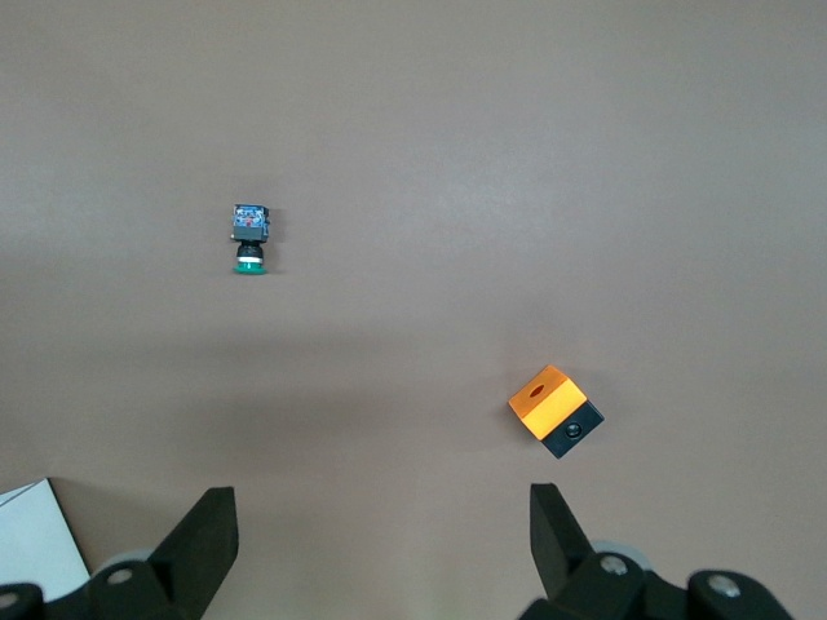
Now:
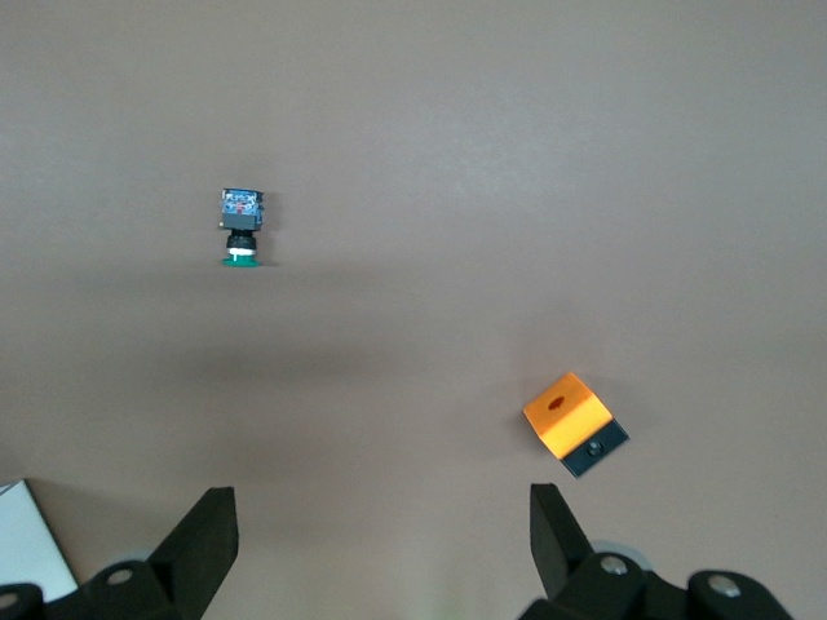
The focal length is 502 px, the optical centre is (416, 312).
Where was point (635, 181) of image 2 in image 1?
[597, 190]
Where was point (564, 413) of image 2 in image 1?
[543, 398]
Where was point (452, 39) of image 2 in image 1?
[432, 74]
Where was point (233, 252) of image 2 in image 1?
[242, 260]
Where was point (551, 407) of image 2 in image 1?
[532, 395]
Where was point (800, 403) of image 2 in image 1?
[766, 390]
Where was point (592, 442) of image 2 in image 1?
[570, 423]
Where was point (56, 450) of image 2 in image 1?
[77, 449]
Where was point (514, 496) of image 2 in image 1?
[505, 487]
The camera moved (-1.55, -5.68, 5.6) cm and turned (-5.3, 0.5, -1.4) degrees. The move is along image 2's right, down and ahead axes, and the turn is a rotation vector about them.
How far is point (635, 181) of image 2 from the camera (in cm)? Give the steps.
Same point in image 1: (597, 190)
Lens distortion: small
Without the rotation = (597, 190) rotated by (5.3, -0.5, 1.4) degrees = (600, 145)
Parallax in y = 145 − 181 = -36 px
Pixels from centre = 145 − 312 = -167 px
Depth = (focal length × move down − pixels from centre × move ahead) / parallax = (502 × (-5.68) − (-167) × 5.6) / (-36) = (-2851.36 − (-935.2)) / (-36) = -1916.16 / (-36) = 53.2 cm
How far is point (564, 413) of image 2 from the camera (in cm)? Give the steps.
Same point in image 1: (543, 398)
Lens distortion: small
Without the rotation = (543, 398) rotated by (5.3, -0.5, 1.4) degrees = (535, 354)
Parallax in y = 354 − 413 = -59 px
Pixels from centre = 354 − 312 = 42 px
Depth = (focal length × move down − pixels from centre × move ahead) / parallax = (502 × (-5.68) − 42 × 5.6) / (-59) = (-2851.36 − 235.2) / (-59) = -3086.56 / (-59) = 52.3 cm
